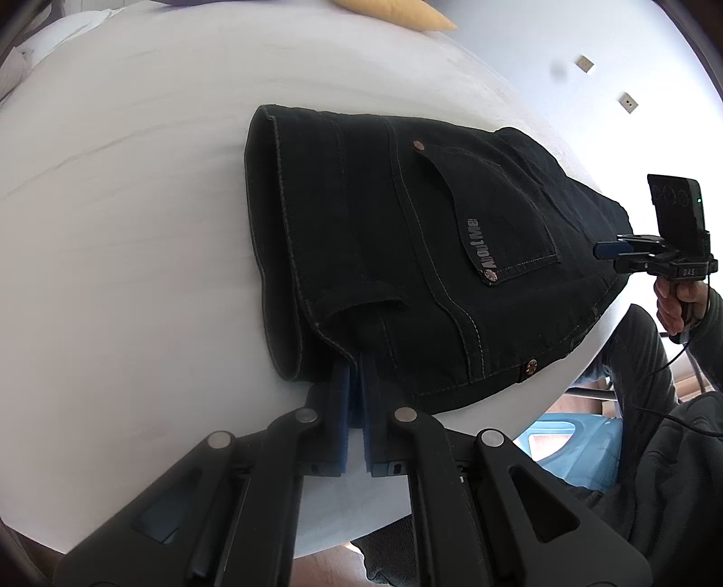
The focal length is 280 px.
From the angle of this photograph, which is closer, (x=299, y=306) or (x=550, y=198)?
(x=299, y=306)

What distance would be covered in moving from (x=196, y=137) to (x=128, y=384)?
0.509 feet

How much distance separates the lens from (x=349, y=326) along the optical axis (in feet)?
0.371

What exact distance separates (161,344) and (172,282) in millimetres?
30

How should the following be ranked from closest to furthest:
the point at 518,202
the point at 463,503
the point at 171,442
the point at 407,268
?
1. the point at 463,503
2. the point at 171,442
3. the point at 407,268
4. the point at 518,202

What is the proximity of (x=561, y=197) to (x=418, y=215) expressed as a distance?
27.7 cm

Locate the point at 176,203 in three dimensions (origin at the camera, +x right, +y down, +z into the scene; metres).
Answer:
(-0.098, -0.048, 0.125)

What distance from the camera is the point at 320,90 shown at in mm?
209

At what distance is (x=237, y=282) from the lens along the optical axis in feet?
0.411

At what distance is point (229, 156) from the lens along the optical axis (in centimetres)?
14.8

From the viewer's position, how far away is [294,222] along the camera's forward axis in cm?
12.4

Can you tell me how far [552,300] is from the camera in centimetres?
17.4

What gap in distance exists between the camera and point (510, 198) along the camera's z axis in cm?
19.8

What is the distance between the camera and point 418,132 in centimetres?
19.4

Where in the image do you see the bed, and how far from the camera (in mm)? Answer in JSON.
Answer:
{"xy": [135, 180], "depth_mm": 118}

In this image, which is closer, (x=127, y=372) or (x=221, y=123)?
(x=127, y=372)

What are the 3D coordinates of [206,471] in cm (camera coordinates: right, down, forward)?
(-3.7, 4.5, 5.1)

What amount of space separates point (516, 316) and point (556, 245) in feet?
0.404
